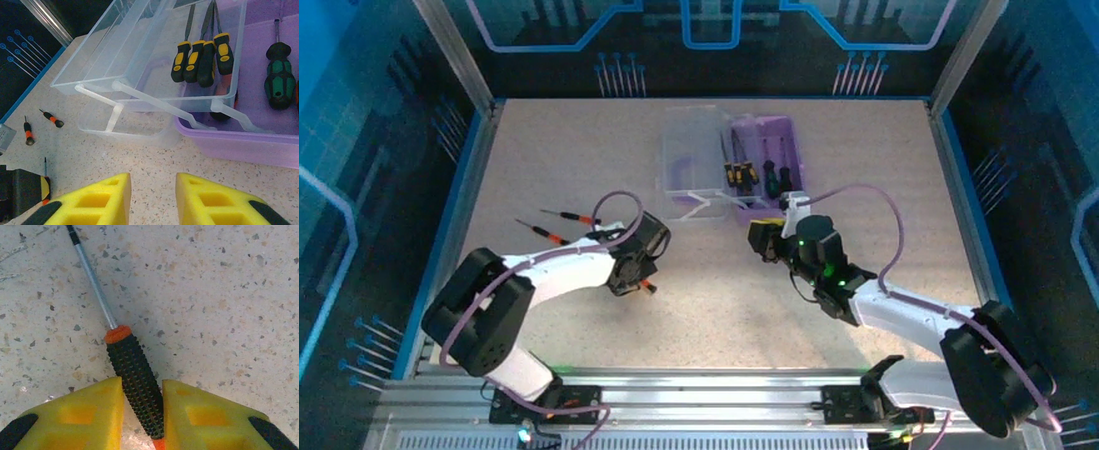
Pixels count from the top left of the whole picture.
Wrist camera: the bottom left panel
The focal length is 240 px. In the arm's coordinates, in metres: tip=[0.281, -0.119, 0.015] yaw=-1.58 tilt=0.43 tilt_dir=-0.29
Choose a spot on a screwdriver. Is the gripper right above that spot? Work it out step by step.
Screwdriver: at (130, 369)
Where the gripper would land: (141, 391)
Error right in the picture ~ -0.005 m
Error up in the picture ~ 0.010 m
Picture right, in the arm's axes = (cos(yaw), sin(yaw)) = (cos(-1.58), sin(-1.58)) = (-0.009, -1.000)
Picture up, in the arm's axes = (-sin(yaw), cos(yaw)) = (1.000, -0.009)
Move = error right * picture right + error up * picture up = -0.005 * (-0.009, -1.000) + 0.010 * (1.000, -0.009) = (0.010, 0.005) m
New position = tip + move = (0.281, -0.119) + (0.010, 0.005) = (0.291, -0.114) m
Distance to move = sqrt(0.010**2 + 0.005**2) = 0.011 m
Lined up (within 0.02 m)? 0.011 < 0.02, so yes
